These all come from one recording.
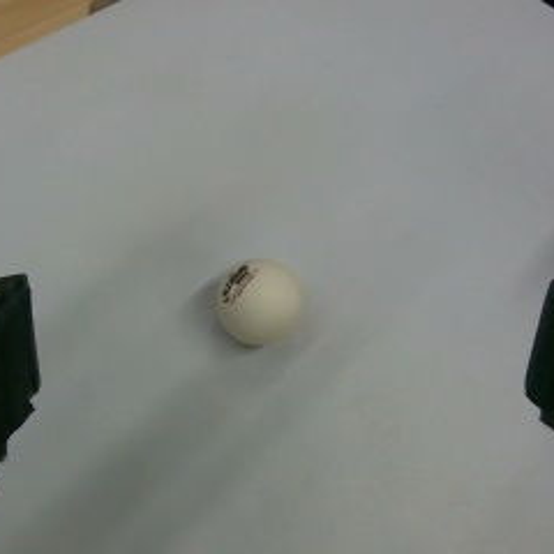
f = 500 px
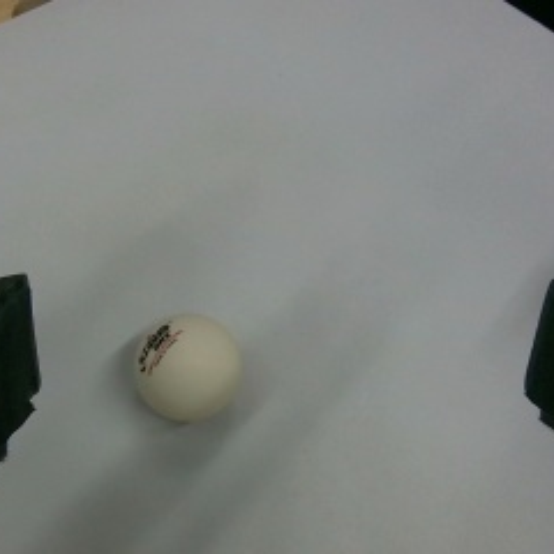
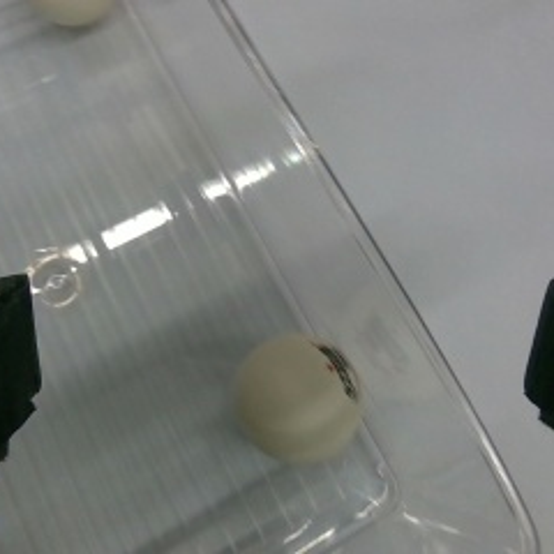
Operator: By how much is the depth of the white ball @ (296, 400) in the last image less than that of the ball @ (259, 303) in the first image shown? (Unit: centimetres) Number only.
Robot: 5.2
